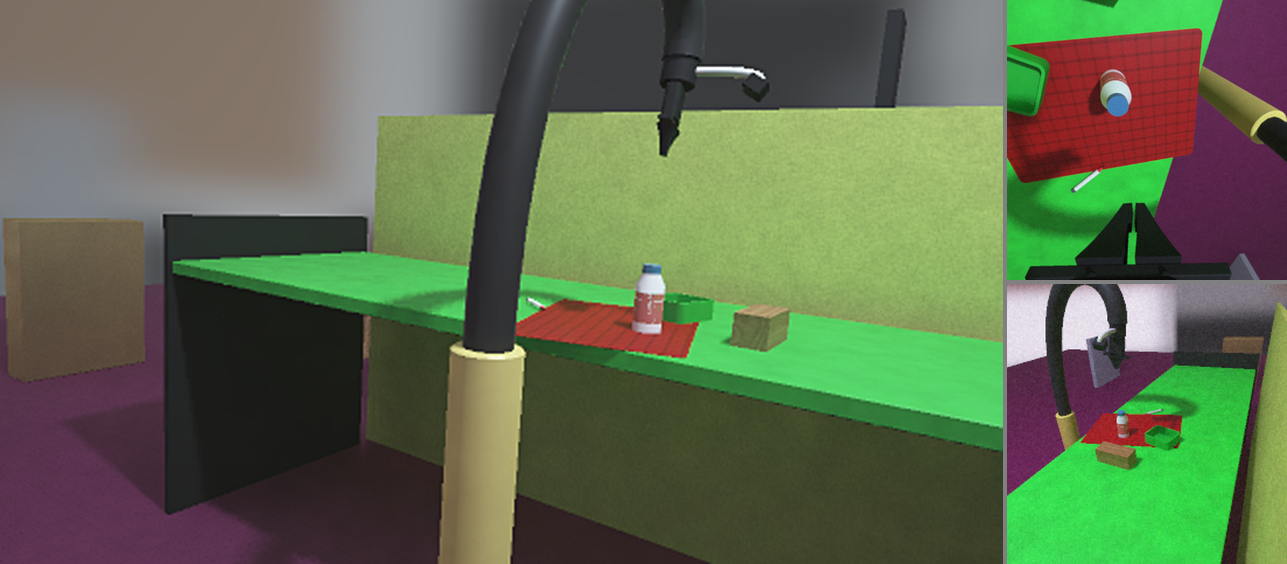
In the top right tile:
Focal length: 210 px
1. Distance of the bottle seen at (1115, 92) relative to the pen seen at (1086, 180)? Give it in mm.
259
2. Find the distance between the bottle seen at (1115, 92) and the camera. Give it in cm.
28.9
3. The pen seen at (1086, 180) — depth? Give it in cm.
47.1
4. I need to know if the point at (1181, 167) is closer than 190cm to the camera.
Yes
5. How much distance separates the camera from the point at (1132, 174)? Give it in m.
0.504
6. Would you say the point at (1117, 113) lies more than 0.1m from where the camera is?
Yes
